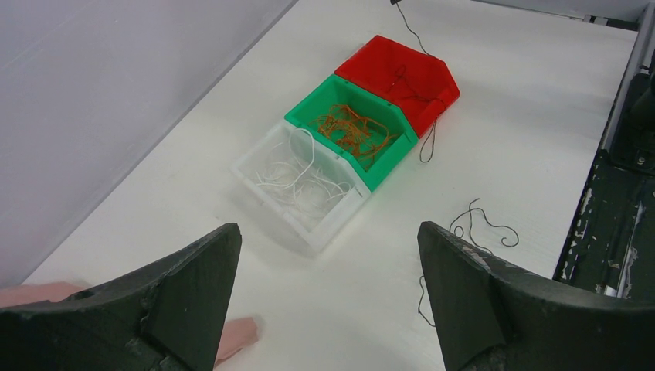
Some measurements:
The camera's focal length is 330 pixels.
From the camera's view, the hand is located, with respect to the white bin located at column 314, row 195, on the right.
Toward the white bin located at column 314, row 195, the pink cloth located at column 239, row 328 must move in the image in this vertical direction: up.
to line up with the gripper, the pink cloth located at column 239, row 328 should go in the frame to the right.
